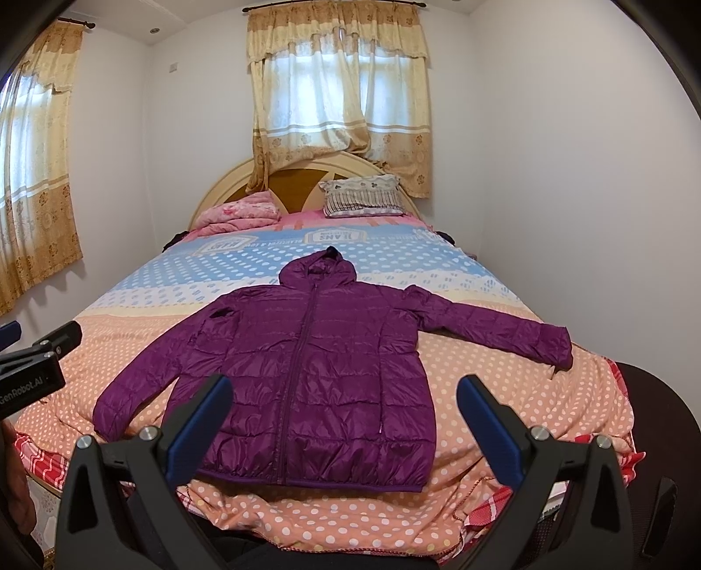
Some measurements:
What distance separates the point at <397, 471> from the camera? around 29.2 cm
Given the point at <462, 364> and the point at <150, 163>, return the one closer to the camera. the point at <462, 364>
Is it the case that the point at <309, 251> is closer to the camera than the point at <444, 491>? no
